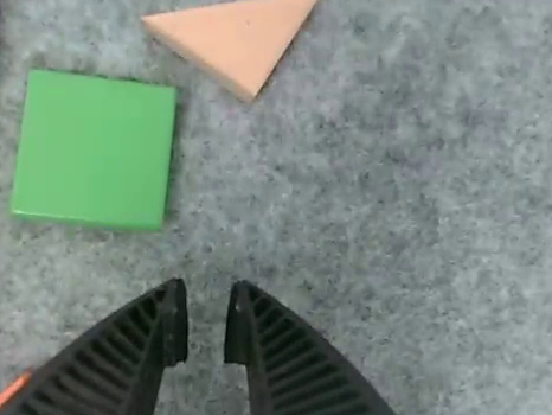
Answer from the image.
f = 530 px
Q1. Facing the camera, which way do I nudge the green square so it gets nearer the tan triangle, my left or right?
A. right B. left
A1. B

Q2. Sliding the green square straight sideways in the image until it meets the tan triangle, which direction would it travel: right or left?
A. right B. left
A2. A

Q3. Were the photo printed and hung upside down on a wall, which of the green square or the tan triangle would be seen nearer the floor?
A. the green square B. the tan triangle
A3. B

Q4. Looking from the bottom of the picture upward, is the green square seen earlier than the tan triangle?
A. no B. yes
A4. B

